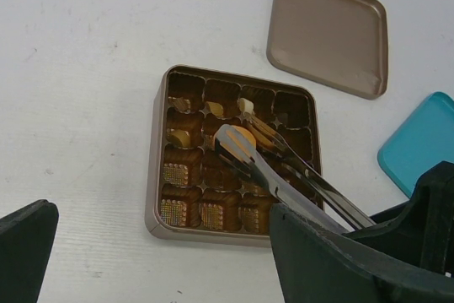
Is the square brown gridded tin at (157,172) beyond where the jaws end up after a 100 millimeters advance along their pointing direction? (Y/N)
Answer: Y
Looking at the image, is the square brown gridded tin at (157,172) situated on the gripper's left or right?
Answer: left
